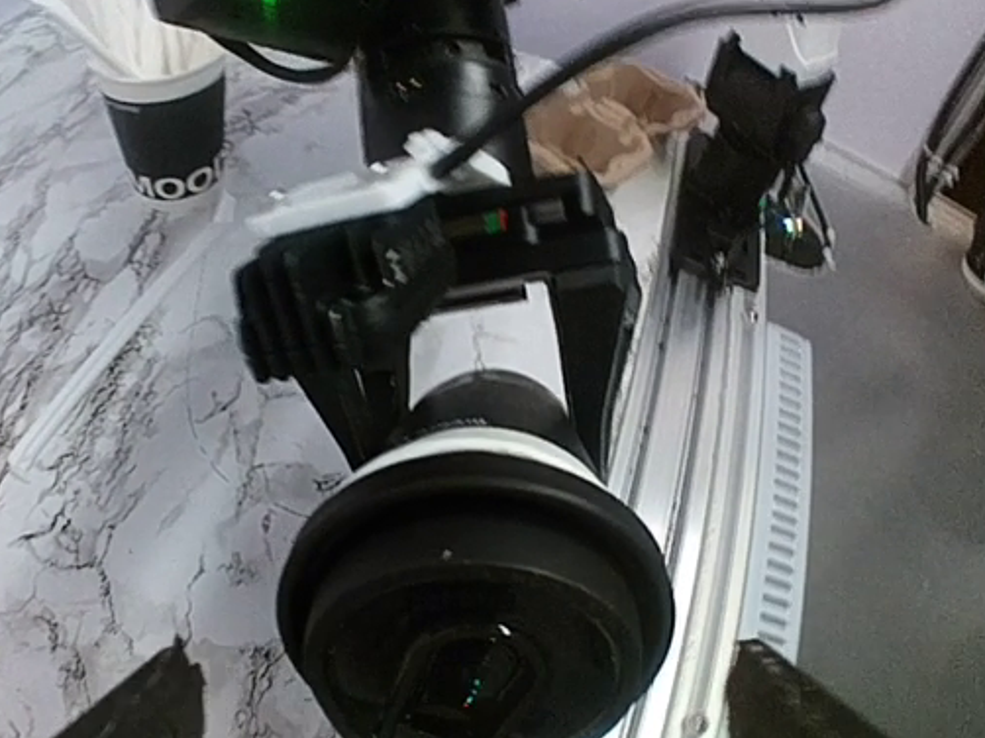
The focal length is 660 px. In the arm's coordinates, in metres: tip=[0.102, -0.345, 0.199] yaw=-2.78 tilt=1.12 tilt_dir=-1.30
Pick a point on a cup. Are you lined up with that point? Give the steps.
Cup: at (167, 120)
Going straight down, the gripper lands at: (426, 721)
Offset right in the image ≈ -0.152 m
Offset up in the image ≈ 0.300 m
Image right, in the arm's axes = (cos(yaw), sin(yaw)) = (cos(-2.78), sin(-2.78)) = (-0.935, -0.354)
Image up, in the arm's axes = (-sin(yaw), cos(yaw)) = (0.354, -0.935)
Move = offset right · image right + offset up · image up = -0.152 · (-0.935, -0.354) + 0.300 · (0.354, -0.935) = (0.248, -0.227) m
Target = tip + move = (0.102, -0.345) + (0.248, -0.227) = (0.350, -0.572) m
Length of the move = √(0.248² + (-0.227)²) = 0.336 m
Lined up (within 0.02 m)? 0.336 ≥ 0.02, so no
